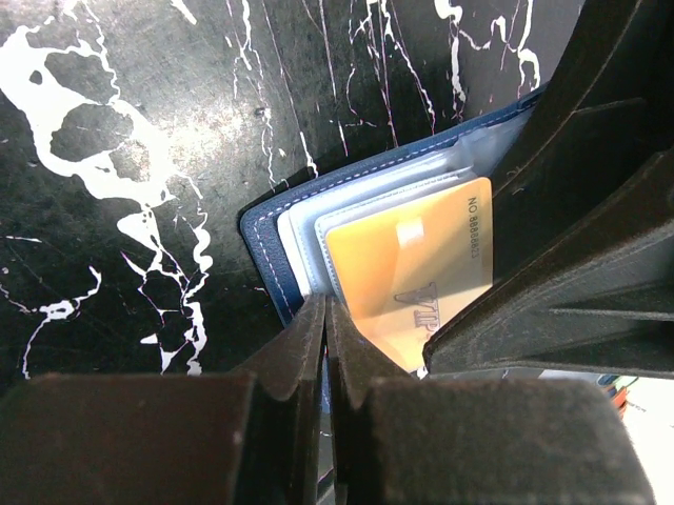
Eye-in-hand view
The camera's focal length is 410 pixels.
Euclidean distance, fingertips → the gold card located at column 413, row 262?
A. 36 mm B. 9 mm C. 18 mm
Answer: A
